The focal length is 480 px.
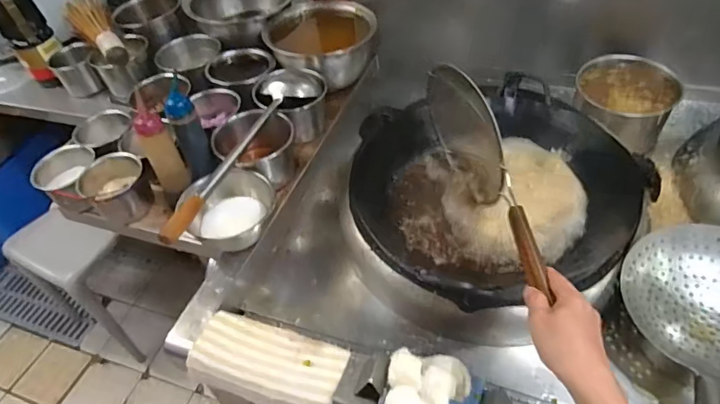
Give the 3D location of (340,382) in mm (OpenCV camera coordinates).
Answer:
(-28, 254, 671)

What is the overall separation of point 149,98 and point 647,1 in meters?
1.322

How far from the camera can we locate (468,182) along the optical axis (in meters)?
0.865

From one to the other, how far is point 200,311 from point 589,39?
116.3 cm

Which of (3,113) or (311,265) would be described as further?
(3,113)

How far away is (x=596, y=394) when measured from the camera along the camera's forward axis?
1.326 ft

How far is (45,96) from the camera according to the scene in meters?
1.410

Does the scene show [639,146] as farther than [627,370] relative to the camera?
Yes

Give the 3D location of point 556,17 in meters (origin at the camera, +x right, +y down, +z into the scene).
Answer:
(0.590, -0.555, 1.434)

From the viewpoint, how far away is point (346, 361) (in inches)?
27.20

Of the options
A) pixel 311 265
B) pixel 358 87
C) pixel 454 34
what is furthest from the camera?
pixel 454 34

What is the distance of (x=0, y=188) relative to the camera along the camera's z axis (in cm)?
159.0

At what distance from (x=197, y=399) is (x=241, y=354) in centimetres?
98.4

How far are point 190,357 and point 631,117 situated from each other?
3.058 feet

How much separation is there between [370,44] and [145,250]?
129.4 cm

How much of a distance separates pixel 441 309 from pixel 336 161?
51.8 cm

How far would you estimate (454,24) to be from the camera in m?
1.503

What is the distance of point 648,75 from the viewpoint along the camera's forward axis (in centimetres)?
100.0

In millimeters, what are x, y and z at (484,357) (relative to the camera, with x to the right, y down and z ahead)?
(197, 246, 754)

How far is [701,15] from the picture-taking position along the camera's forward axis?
4.037ft

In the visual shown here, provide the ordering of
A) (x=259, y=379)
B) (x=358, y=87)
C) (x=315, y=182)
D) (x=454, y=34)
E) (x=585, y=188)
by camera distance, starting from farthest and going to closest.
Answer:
1. (x=454, y=34)
2. (x=358, y=87)
3. (x=315, y=182)
4. (x=585, y=188)
5. (x=259, y=379)

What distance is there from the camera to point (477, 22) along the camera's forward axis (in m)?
1.490

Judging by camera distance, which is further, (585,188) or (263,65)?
(263,65)
